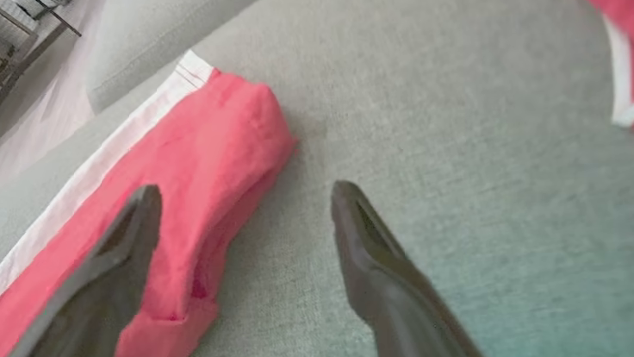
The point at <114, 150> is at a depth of 0.255 m.
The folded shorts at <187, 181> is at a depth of 0.184 m.
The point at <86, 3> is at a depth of 2.368 m.
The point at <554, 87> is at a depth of 0.150 m.
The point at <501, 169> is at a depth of 0.145 m.
